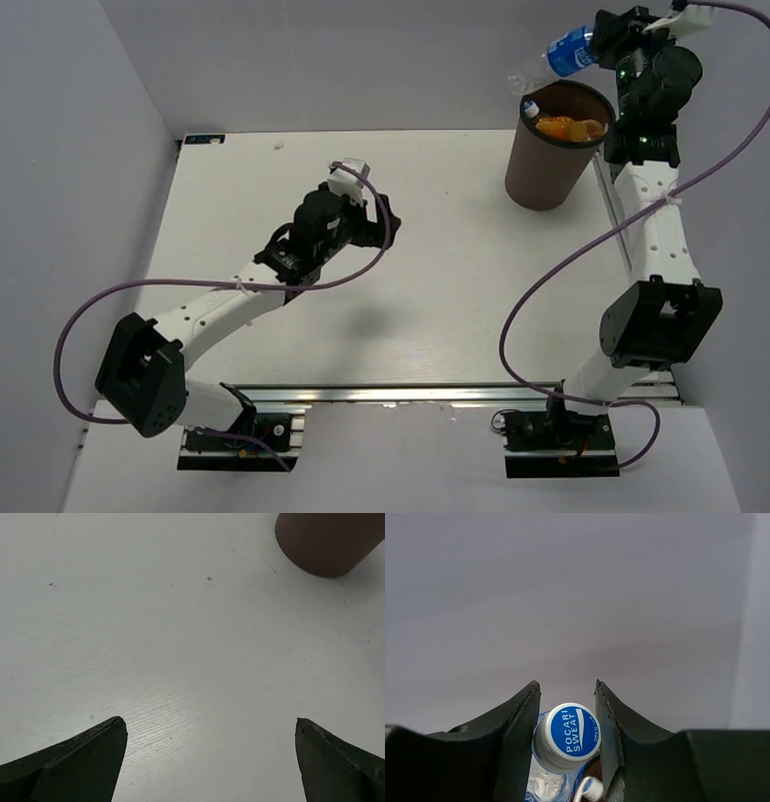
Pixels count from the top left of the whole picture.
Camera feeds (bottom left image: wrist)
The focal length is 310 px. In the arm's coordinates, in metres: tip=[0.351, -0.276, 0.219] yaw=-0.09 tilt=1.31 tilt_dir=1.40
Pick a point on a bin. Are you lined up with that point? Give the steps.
Bin: pixel (335, 541)
Where the gripper would land if lowered straight down: (163, 778)
Error right in the picture ≈ 0.209 m
Error up in the picture ≈ 0.324 m
Picture right, in the arm's axes = (cos(yaw), sin(yaw)) = (cos(-0.09), sin(-0.09)) = (0.996, -0.090)
Picture up, in the arm's axes = (-sin(yaw), cos(yaw)) = (0.090, 0.996)
Move = error right · picture right + error up · picture up = 0.209 · (0.996, -0.090) + 0.324 · (0.090, 0.996) = (0.237, 0.304) m
Goal = tip + move = (0.351, -0.276) + (0.237, 0.304) = (0.588, 0.028) m
Distance to move = √(0.237² + 0.304²) = 0.385 m
Lined up (within 0.02 m)? 0.385 ≥ 0.02, so no
